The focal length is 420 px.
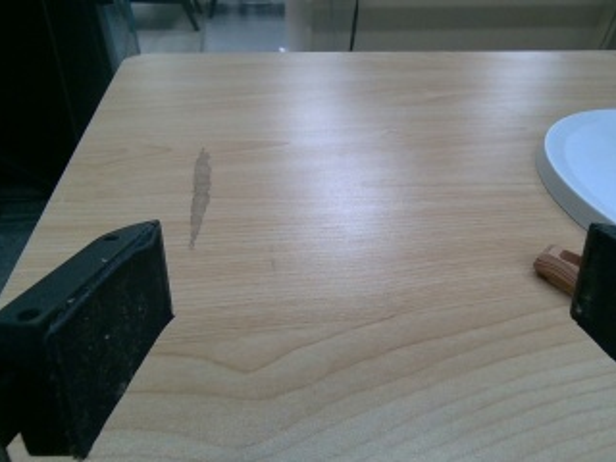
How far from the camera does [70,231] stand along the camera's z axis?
19.7 cm

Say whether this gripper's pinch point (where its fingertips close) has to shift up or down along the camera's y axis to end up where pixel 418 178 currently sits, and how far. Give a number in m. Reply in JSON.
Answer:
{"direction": "up", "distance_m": 0.033}

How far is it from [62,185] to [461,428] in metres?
0.22

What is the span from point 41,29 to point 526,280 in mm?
1287

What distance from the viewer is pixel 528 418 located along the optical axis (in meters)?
0.13

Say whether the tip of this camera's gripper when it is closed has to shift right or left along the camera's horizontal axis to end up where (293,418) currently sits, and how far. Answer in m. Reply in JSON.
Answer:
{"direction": "left", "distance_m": 0.019}

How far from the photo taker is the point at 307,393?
0.447 feet

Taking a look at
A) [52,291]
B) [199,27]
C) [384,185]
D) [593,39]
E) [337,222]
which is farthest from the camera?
[199,27]

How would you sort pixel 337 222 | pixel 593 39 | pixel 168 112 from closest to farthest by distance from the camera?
pixel 337 222 < pixel 168 112 < pixel 593 39

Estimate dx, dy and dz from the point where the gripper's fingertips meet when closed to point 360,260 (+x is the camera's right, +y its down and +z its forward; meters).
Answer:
(0.009, 0.011, 0.074)

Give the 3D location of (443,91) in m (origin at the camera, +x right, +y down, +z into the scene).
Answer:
(0.115, -0.118, 0.346)

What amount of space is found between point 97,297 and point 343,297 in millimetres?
112

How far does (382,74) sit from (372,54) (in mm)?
61

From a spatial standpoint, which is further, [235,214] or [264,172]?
[264,172]

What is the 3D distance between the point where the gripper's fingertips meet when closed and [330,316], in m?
0.06

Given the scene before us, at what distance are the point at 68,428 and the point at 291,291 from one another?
0.11 m

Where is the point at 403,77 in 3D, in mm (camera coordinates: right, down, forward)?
(86, -137, 371)

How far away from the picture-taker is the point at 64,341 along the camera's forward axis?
6.1 cm

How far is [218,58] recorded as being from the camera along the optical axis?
395mm

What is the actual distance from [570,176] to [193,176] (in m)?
0.21

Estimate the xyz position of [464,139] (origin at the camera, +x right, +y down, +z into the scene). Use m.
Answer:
(0.107, -0.062, 0.280)

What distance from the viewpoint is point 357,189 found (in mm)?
229

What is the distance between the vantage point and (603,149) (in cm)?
25.4

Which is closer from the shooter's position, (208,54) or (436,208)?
(436,208)

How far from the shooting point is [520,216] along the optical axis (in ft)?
0.70

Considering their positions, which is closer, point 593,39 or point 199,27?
point 593,39

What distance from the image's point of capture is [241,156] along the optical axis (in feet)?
0.84
